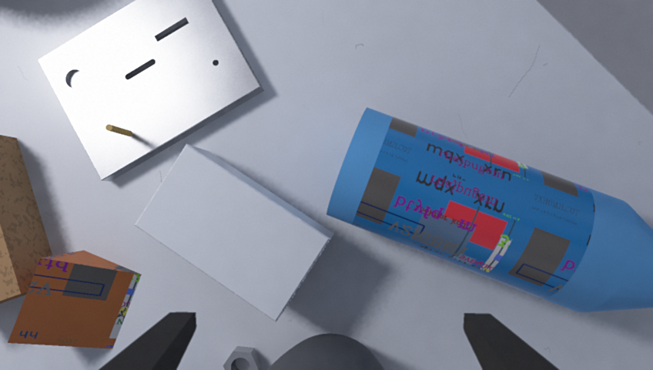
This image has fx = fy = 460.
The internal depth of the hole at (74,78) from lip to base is 0.4 cm.
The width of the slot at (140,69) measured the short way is 0.4 cm.
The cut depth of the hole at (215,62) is 0.5 cm.
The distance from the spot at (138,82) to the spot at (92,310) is 14.6 cm.
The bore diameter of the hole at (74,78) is 1.3 cm.
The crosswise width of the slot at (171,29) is 0.5 cm.
